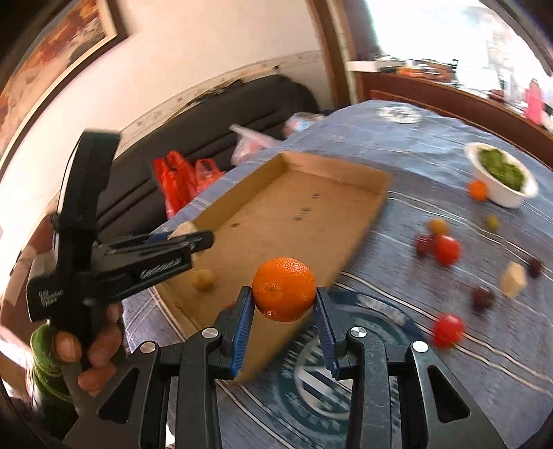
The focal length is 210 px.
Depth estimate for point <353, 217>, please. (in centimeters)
Its depth is about 26.6 centimeters.

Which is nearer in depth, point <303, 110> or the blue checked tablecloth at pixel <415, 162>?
That would be the blue checked tablecloth at pixel <415, 162>.

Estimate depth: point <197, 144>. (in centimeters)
That's 99.9 centimeters.

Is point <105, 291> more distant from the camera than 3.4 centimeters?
Yes

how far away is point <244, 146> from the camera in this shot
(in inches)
Maybe 37.2 inches.

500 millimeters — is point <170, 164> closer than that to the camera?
No

